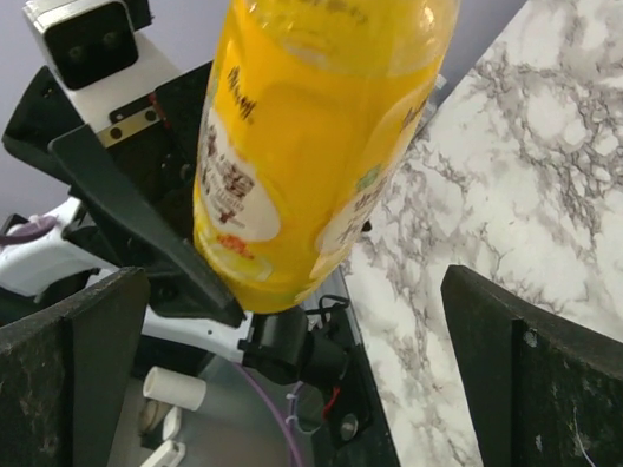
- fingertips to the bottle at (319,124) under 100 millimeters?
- Yes.
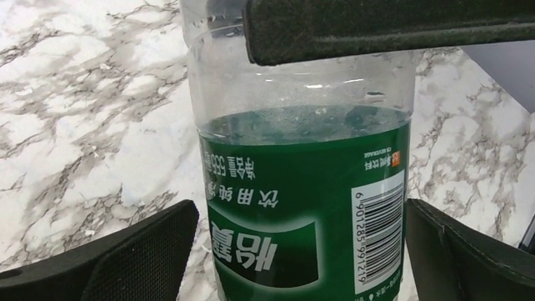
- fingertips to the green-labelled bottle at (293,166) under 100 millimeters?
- Yes.
